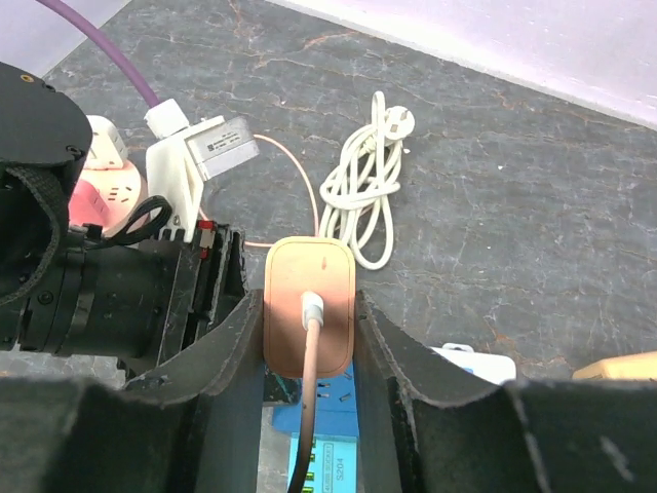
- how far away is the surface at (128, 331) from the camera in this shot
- 20.7 centimetres
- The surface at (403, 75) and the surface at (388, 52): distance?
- 4.3 centimetres
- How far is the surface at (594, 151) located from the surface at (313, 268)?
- 45.2 centimetres
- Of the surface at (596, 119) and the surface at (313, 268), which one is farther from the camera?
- the surface at (596, 119)
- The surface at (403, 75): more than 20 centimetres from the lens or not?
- yes
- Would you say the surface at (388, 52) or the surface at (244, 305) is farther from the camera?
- the surface at (388, 52)
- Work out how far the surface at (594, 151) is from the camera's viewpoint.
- 47.1 centimetres
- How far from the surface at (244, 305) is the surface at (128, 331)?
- 11.2 centimetres
